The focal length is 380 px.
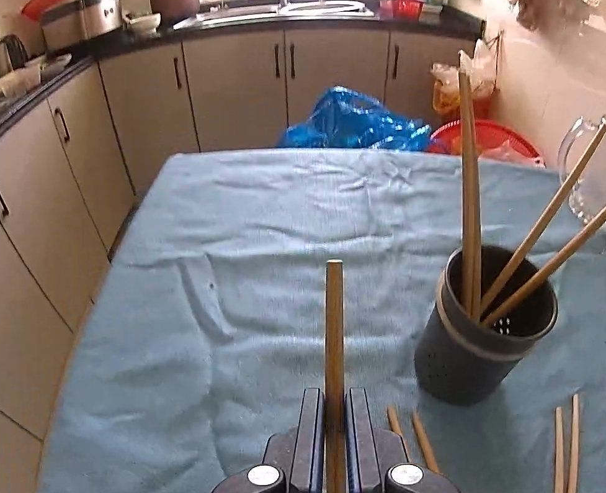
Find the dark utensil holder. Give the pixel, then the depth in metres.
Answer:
(481, 347), 0.204 metres

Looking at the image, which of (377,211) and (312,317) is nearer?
(312,317)

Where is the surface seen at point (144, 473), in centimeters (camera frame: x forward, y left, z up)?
(22.1, 11.8, -15.6)

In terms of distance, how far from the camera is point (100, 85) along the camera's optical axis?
49.04 inches

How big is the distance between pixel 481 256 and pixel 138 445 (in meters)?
0.28

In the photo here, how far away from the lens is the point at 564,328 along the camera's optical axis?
0.30 metres

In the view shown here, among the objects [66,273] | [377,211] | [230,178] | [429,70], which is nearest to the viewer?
[377,211]

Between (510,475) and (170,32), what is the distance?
4.926 feet

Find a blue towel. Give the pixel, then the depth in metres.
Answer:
[227,322], 0.322 metres

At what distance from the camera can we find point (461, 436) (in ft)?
0.78

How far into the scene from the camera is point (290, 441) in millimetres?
89

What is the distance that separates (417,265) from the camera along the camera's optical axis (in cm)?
36.8

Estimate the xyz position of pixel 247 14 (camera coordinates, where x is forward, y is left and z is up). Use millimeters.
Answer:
(1331, 241, 945)

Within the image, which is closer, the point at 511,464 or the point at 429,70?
the point at 511,464

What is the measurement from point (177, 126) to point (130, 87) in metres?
0.26

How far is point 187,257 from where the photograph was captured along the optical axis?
38.2 centimetres

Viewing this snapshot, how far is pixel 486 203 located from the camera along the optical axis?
0.45 metres

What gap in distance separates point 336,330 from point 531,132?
3.508 ft

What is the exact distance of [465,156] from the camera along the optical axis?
0.22 m
